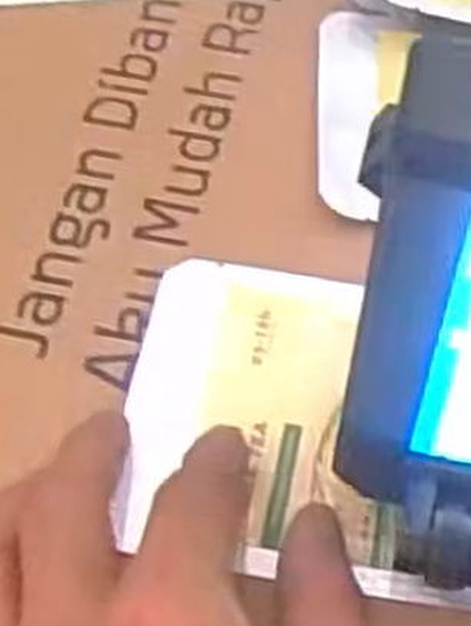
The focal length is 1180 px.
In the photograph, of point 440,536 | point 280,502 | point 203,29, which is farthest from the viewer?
point 203,29

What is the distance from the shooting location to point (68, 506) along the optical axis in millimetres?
290

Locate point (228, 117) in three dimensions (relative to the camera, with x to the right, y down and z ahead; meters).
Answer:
(-0.003, -0.066, 0.394)

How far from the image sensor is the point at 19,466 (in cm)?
33.2

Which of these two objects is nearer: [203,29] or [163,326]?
[163,326]

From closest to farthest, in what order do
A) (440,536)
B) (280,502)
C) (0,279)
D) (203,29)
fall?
1. (440,536)
2. (280,502)
3. (0,279)
4. (203,29)

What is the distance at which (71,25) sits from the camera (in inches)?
16.39

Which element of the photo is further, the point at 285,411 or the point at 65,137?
the point at 65,137

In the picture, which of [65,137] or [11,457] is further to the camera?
[65,137]

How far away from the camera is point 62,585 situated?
0.269 meters

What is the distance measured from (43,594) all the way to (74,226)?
0.445 ft

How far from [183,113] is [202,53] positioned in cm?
2.8

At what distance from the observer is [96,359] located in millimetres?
349

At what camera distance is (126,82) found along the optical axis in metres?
0.403

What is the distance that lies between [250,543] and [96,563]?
0.057m

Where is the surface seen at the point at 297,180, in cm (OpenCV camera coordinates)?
(2.0, -4.2, 37.4)

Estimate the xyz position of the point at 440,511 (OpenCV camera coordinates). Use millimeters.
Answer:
(49, 47, 284)

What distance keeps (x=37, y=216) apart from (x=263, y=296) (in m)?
0.077

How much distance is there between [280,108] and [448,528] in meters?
0.167

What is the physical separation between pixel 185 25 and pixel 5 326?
0.131m

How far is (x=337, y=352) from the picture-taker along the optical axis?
1.127 ft

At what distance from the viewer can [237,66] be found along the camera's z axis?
40.7cm

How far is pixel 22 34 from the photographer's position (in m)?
0.415
